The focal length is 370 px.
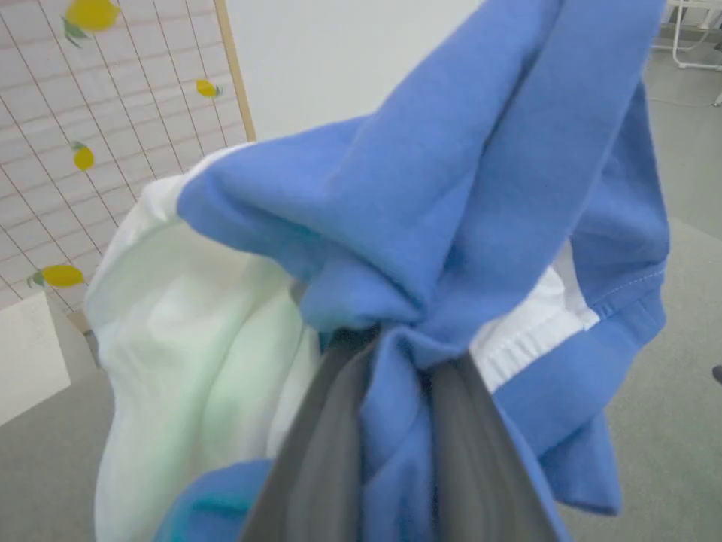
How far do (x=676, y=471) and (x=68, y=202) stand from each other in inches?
36.19

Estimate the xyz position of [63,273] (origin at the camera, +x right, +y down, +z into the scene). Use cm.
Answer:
(-58.0, 0.5, 73.8)

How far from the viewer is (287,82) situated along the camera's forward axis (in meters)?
0.977

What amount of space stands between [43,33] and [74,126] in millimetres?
139

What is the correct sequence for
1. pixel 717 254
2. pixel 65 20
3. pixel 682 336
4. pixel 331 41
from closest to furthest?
pixel 682 336
pixel 717 254
pixel 65 20
pixel 331 41

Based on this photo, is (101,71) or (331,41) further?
(331,41)

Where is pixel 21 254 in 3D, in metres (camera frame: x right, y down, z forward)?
(-0.617, -0.031, 0.682)

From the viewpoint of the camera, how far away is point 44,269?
720mm

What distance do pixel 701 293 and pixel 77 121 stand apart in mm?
938

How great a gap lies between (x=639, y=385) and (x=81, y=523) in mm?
442

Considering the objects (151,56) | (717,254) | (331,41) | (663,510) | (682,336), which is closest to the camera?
(663,510)

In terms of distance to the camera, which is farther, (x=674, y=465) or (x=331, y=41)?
(x=331, y=41)

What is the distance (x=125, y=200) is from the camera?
73.5cm

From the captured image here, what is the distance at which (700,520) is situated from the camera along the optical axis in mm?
245

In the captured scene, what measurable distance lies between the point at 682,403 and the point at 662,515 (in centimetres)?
11.1

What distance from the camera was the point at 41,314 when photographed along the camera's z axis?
0.611 metres

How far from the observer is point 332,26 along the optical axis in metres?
0.952

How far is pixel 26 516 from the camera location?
23.9cm

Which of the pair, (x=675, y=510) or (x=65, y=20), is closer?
(x=675, y=510)

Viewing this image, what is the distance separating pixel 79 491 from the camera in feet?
0.821

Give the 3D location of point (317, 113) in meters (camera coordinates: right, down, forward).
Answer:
(-0.130, -0.471, 1.088)

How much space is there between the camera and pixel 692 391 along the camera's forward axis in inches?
12.53

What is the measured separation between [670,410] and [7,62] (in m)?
0.905
